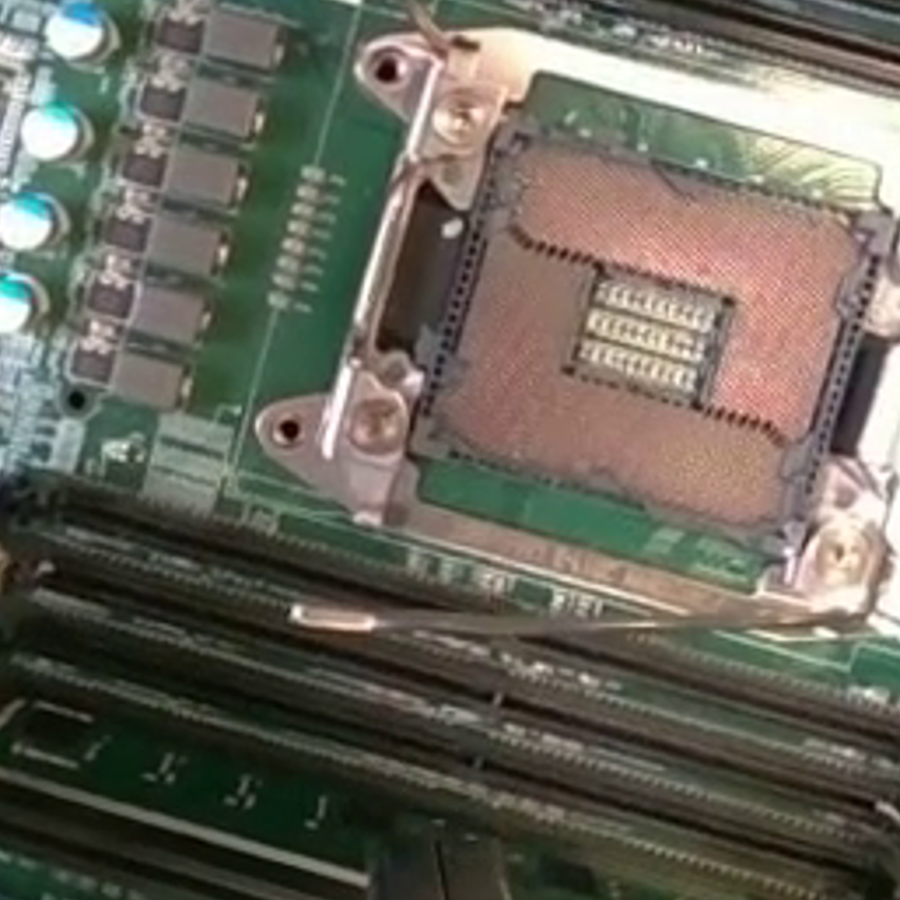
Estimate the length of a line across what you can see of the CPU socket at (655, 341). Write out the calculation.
Actual span: about 7.2 cm
Opposite edges: (586, 587), (717, 122)
Span in the image = sqrt((717 - 586)^2 + (587 - 122)^2) = 483 px
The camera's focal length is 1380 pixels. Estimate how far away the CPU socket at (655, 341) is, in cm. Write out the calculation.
Depth = focal length * actual span / span in the image = 1380 * 7.2 / 483 = 20.6 cm
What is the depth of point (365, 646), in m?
0.21
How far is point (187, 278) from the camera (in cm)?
20.9
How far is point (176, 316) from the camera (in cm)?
20.4
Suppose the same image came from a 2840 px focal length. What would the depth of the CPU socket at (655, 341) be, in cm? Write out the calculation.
Depth = focal length * actual span / span in the image = 2840 * 7.2 / 483 = 42.3 cm
